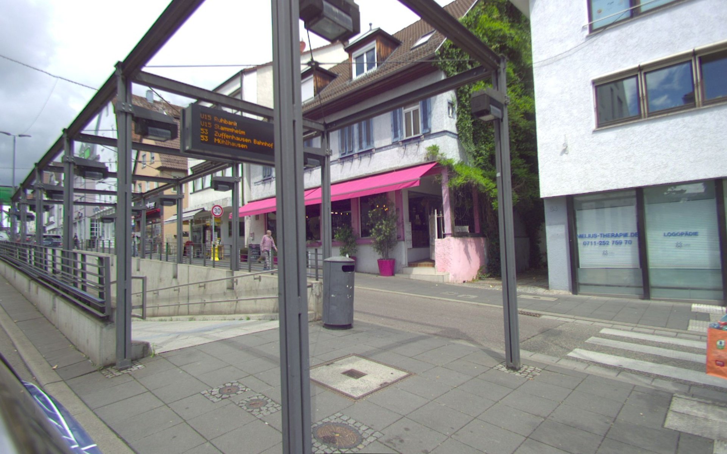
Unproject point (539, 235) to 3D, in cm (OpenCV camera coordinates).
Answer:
(792, 43, 1647)

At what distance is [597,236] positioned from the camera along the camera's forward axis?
9.68 meters

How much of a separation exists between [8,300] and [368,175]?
34.8 feet

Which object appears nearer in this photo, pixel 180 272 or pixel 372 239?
pixel 180 272

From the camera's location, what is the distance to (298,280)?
12.4 meters

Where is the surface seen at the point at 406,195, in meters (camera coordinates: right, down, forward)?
(1.84, -1.11, 14.40)

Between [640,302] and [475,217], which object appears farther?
[475,217]

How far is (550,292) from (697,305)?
279cm

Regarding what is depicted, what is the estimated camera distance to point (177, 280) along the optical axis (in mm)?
9868

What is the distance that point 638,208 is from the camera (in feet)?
29.8

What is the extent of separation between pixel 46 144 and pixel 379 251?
10273 mm

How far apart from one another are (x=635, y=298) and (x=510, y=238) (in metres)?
6.78

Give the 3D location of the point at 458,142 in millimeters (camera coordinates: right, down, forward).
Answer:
(3501, -2813, 13151)

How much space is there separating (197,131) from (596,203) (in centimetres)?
953

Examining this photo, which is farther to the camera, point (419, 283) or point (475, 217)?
point (475, 217)

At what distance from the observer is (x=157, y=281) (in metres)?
10.9

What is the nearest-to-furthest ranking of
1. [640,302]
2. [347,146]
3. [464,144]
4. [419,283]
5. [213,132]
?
[213,132] → [640,302] → [419,283] → [464,144] → [347,146]

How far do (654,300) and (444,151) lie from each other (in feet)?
22.6

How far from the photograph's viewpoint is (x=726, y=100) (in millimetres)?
7781

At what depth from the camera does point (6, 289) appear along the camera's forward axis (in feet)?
30.1

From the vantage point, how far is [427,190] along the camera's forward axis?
1552 cm

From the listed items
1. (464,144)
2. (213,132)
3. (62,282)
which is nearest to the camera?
(213,132)

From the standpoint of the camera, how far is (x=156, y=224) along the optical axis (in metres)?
30.9
